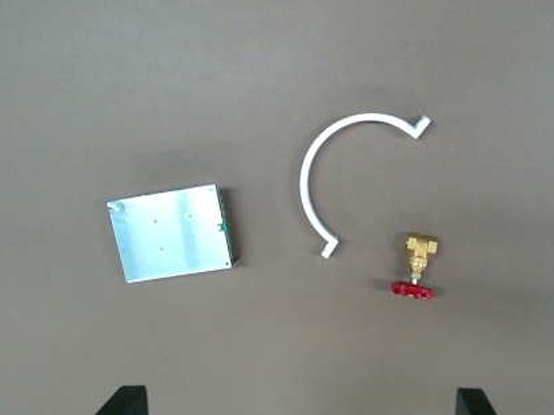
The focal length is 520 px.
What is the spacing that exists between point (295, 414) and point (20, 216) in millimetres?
426

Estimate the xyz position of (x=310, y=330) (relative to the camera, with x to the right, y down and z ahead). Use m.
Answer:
(0.043, 0.154, 0.649)

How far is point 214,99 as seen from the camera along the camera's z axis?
622 millimetres

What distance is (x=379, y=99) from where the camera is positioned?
592mm

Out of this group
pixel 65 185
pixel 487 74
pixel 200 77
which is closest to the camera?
pixel 487 74

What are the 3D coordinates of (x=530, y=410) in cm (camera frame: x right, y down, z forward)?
(32.0, 25.7, 62.2)

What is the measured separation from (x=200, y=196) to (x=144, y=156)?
0.09 meters

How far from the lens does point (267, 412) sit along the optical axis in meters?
0.68

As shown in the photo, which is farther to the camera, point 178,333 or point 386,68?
point 178,333

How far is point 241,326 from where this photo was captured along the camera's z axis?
662mm

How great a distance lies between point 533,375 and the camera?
0.61 meters

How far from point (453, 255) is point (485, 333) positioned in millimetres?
108

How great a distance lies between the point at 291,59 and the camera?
0.60 m

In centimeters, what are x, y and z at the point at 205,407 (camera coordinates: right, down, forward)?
(-9.2, 26.1, 68.6)

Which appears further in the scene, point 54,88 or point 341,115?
point 54,88

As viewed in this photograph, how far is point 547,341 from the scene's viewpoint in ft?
1.99

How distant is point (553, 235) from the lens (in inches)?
23.05

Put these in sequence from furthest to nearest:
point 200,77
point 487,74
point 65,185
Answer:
point 65,185, point 200,77, point 487,74

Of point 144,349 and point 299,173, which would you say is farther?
point 144,349

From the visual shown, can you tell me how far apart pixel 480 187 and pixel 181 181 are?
1.166 ft

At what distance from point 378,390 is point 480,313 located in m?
0.16

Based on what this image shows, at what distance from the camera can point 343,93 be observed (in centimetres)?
59.8

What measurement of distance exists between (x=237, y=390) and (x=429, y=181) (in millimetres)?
359
